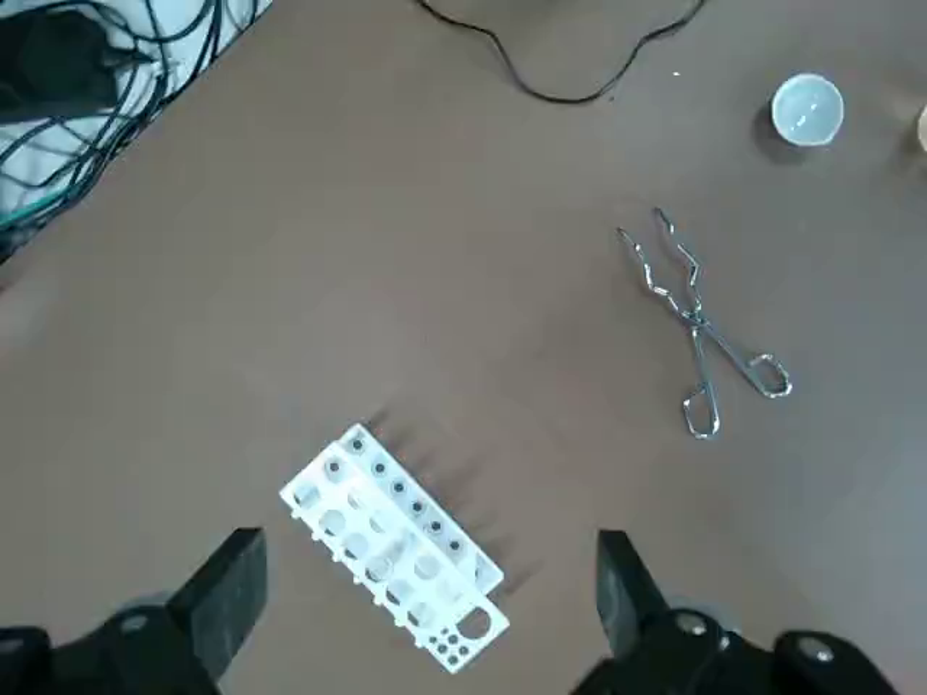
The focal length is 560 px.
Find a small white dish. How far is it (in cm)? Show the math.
Location: (806, 102)
Edges: (772, 110), (843, 110)
Span in the image = 843 - 772 = 71 px
Physical span: about 6.7 cm
Depth = focal length * physical span / span in the image = 560 * 6.7 / 71 = 52.8 cm
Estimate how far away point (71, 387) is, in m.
0.582
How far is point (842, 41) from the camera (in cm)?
54.2
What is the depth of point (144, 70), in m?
0.567
